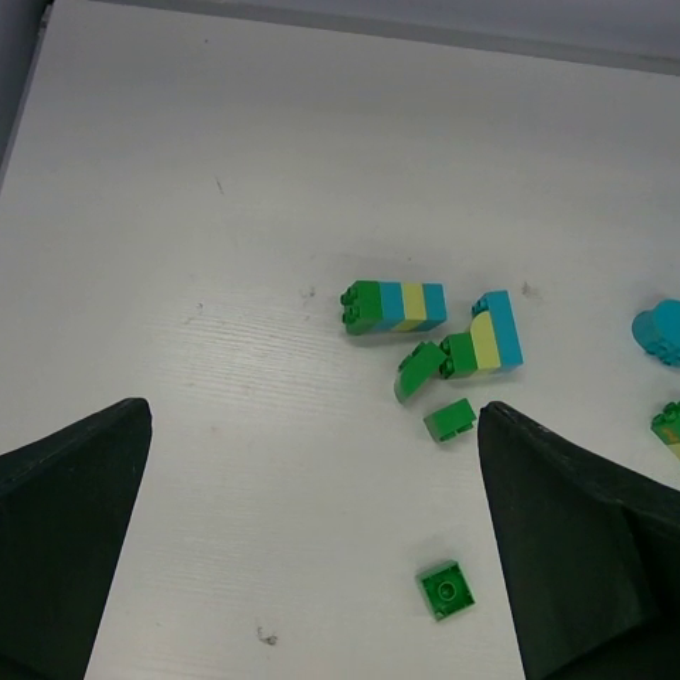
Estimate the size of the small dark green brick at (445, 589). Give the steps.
Physical size ≈ 3.7 cm
Endpoints: (435, 567), (456, 612)
Apparent size = √((456 − 435)² + (612 − 567)²) = 50 px
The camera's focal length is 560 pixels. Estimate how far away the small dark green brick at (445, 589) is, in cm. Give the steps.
Distance = focal length × physical size ÷ apparent size = 560 × 3.7 ÷ 50 = 41.4 cm
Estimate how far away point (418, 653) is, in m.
0.410
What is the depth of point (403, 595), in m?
0.420
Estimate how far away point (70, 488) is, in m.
0.104
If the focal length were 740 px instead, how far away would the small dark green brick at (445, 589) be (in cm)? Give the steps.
Distance = focal length × physical size ÷ apparent size = 740 × 3.7 ÷ 50 = 54.8 cm
